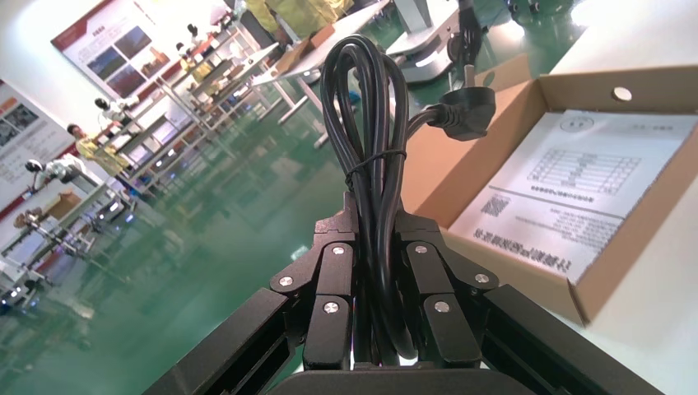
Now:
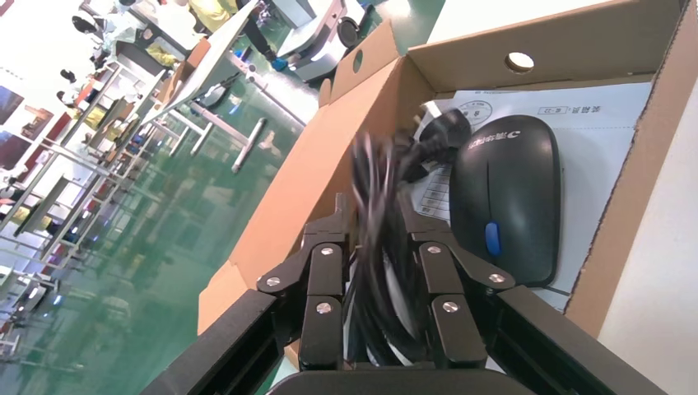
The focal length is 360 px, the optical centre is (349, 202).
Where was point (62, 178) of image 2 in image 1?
[163, 116]
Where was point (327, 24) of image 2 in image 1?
[439, 35]
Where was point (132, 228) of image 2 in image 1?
[205, 176]
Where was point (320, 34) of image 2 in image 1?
[431, 43]
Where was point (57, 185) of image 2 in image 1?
[157, 121]
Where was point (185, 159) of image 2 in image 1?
[269, 126]
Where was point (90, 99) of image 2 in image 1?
[204, 54]
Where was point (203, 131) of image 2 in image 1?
[294, 105]
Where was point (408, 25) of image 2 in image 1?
[517, 50]
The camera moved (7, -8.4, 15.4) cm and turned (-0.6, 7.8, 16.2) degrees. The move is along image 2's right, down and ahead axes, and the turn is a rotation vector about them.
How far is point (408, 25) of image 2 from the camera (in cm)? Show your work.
Same point in image 1: (517, 50)
Lens distortion: small
With the camera's turn undone = (517, 50) rotated by (0.6, -7.8, -16.2) degrees = (415, 20)
Parallax in x = 415 − 408 = 7 px, too small to triangulate
Depth ≈ 203.6 cm
